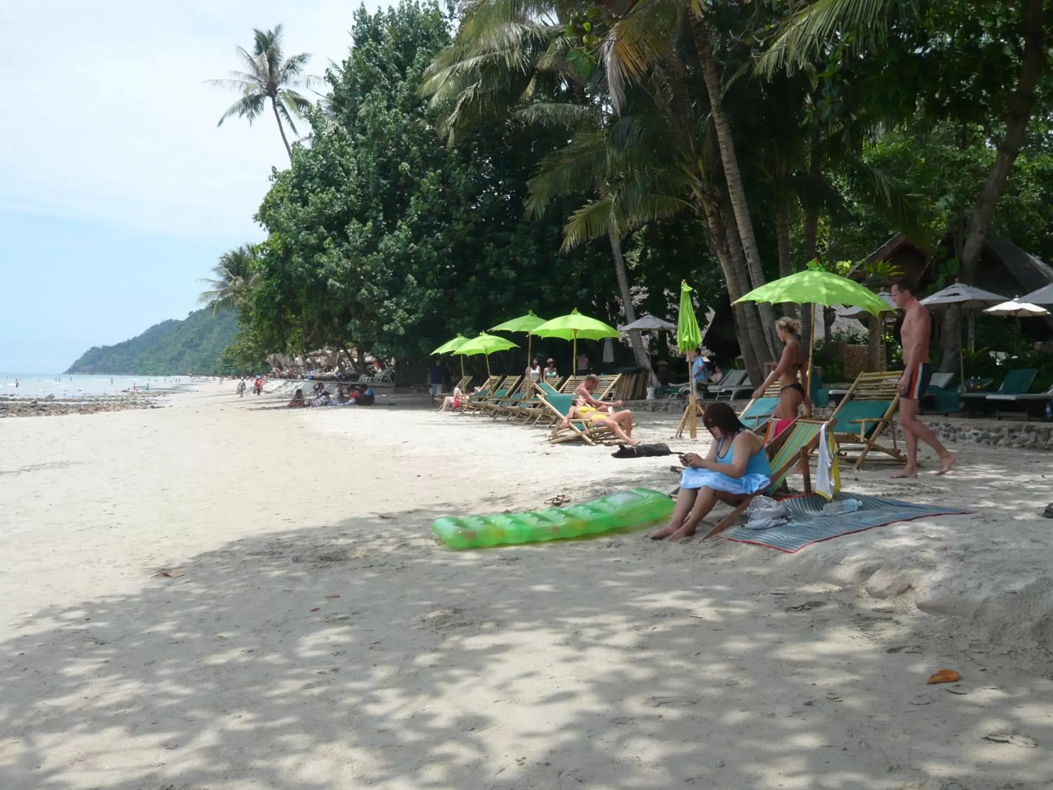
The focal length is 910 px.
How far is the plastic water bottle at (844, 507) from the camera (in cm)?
562.5
